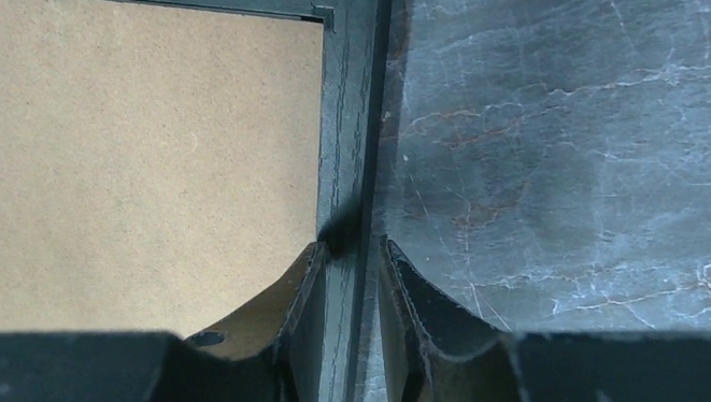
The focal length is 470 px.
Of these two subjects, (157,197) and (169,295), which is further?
(169,295)

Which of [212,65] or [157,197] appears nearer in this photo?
[212,65]

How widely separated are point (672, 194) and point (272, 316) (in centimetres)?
11.6

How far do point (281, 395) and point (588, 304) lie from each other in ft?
0.414

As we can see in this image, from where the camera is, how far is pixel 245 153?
151mm

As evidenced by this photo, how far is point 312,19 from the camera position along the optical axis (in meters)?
0.130

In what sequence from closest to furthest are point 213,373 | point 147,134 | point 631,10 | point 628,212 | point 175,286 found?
point 213,373, point 631,10, point 628,212, point 147,134, point 175,286

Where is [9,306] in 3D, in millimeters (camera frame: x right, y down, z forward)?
(-167, 51, 223)

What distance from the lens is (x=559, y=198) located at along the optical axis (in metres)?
0.139

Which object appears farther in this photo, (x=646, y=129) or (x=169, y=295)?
(x=169, y=295)

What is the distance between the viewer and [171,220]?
0.562ft

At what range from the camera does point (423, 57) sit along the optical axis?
0.434ft

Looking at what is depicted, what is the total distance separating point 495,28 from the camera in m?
0.124

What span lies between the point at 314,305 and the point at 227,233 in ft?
0.239

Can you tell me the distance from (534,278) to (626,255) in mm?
28

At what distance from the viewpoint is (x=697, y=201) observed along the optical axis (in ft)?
0.424

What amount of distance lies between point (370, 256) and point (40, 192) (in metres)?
0.133

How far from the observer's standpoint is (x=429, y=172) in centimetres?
14.7

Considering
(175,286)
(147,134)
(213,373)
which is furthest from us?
(175,286)

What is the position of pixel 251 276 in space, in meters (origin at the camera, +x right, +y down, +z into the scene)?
(-0.039, 0.028, 0.174)

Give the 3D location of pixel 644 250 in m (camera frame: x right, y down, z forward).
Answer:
(0.087, 0.015, 0.139)

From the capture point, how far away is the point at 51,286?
8.15 inches

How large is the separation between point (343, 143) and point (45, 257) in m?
0.147
